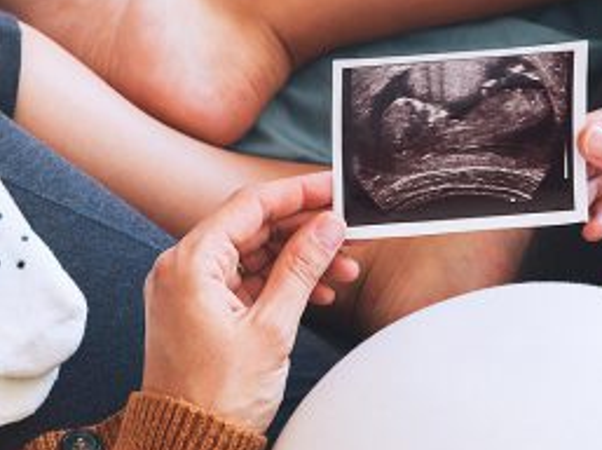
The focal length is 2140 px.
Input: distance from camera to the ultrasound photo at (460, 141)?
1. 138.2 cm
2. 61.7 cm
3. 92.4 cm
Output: 3
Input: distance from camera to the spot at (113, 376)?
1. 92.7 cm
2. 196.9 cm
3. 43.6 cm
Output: 1
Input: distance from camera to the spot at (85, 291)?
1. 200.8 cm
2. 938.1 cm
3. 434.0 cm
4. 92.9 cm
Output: 4
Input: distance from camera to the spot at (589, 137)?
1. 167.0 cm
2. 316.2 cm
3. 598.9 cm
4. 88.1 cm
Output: 4
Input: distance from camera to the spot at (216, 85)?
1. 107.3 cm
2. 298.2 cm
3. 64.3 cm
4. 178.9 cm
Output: 1
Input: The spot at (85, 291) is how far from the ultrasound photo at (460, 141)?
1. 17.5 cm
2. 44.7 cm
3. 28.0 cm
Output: 1
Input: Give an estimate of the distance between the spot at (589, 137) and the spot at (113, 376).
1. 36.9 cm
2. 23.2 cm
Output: 2
